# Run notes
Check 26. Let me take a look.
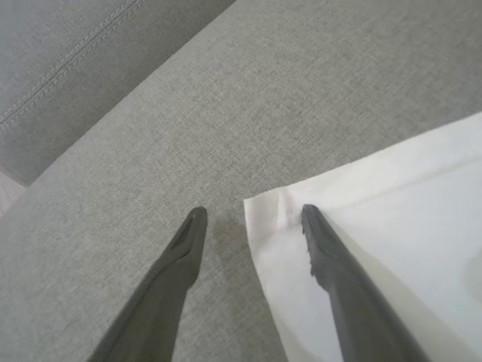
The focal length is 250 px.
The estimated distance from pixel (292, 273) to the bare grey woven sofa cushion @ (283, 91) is 8.3 cm.
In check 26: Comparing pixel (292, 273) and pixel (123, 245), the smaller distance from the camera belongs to pixel (292, 273).
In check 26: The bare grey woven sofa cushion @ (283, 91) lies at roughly 11.9 cm from the camera.
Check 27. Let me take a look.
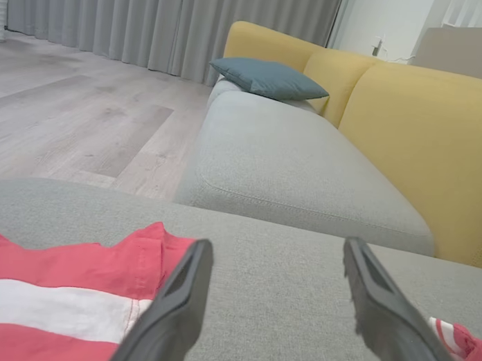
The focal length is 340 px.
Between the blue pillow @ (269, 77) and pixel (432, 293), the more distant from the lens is the blue pillow @ (269, 77).
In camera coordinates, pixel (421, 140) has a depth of 92.7 cm.
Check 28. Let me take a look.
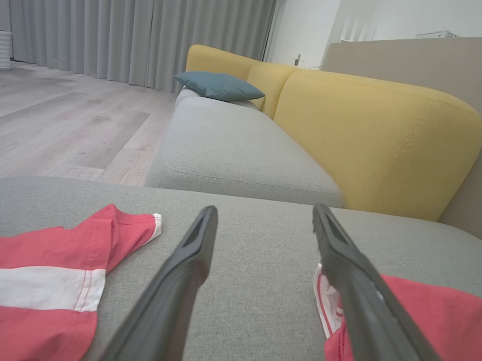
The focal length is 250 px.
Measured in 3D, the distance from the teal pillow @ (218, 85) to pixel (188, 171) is 119.3 cm.
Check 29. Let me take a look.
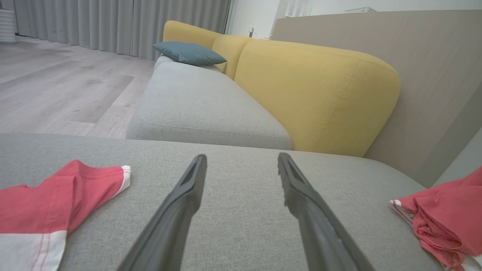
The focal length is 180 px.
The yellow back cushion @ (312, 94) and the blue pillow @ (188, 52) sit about 118.1 cm from each other.
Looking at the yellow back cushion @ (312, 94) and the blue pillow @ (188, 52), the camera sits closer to the yellow back cushion.
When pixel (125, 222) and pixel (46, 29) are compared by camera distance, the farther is pixel (46, 29).
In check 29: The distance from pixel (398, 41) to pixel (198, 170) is 99.4 cm.
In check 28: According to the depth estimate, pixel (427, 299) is 20.2 cm from the camera.
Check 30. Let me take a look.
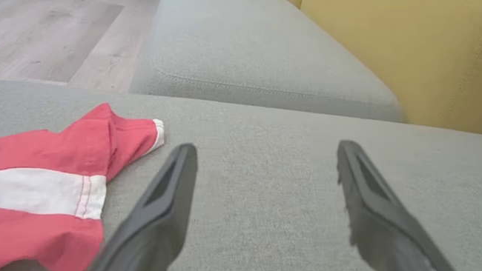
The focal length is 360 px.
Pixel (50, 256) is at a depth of 21.8 cm.
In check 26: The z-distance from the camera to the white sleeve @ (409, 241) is 8.2 cm.
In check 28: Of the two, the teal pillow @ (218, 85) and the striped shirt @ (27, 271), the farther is the teal pillow.
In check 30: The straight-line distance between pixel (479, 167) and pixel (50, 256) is 47.6 cm.
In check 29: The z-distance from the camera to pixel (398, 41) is 70.7 cm.
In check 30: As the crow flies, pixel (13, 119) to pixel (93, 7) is 202.2 cm.
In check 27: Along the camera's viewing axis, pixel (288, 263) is 37.4 cm out.
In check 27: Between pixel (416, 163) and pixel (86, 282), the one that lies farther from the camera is pixel (416, 163).
